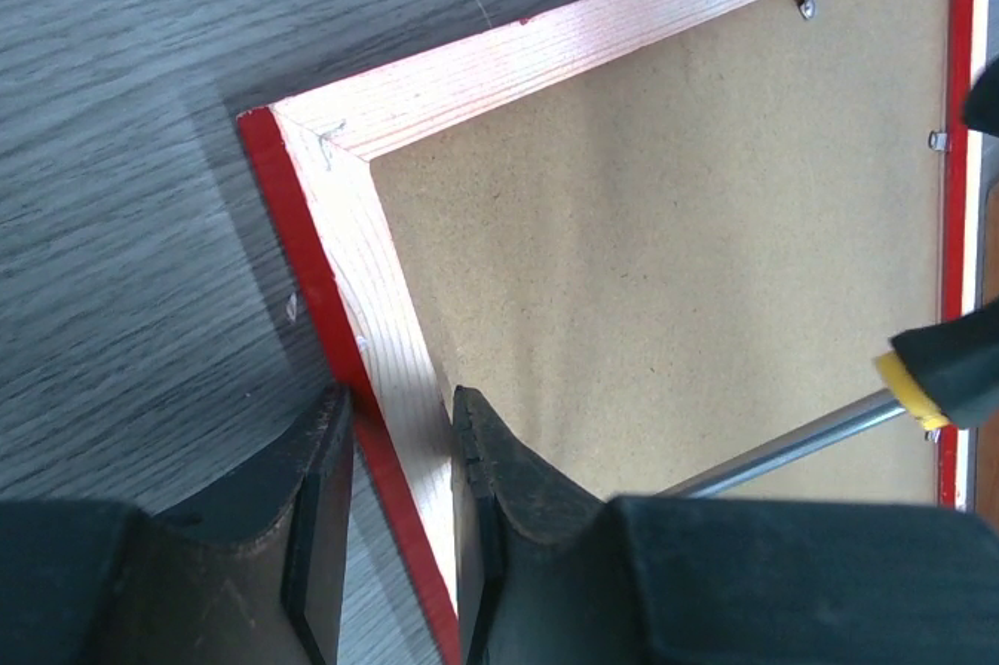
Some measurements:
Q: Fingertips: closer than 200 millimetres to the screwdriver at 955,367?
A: yep
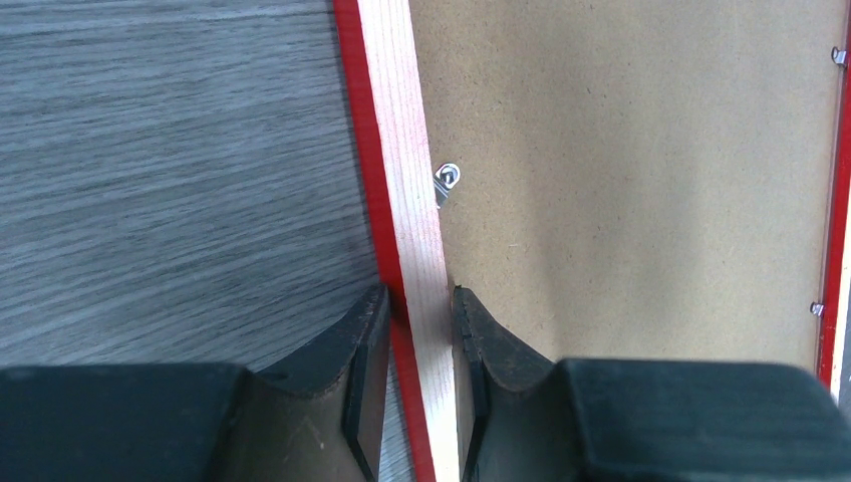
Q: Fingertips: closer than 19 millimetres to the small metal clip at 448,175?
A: nope
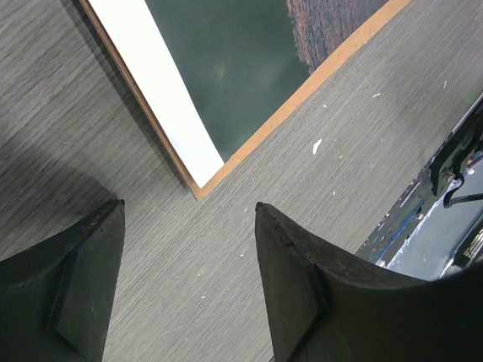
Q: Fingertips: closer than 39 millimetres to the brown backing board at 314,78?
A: nope
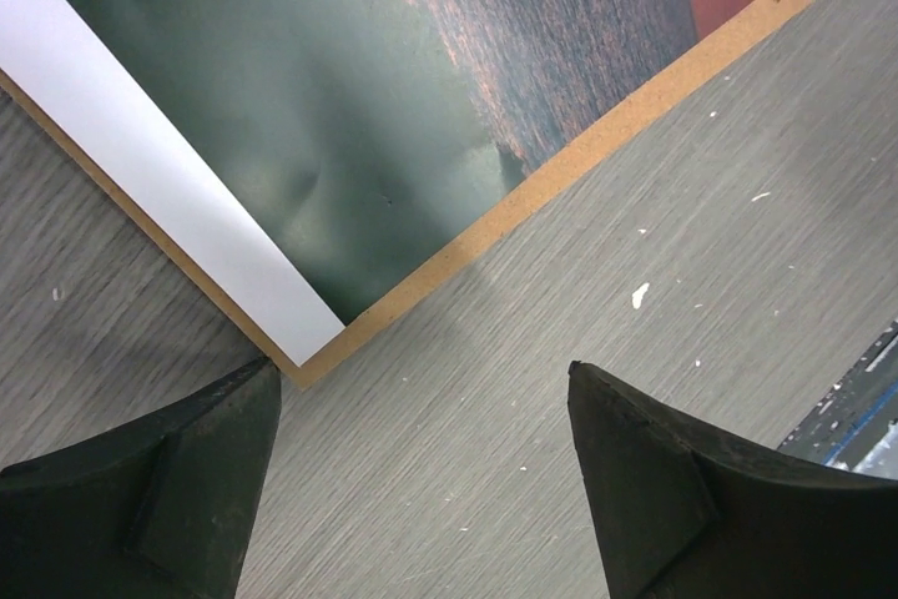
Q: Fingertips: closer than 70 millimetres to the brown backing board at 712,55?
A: nope
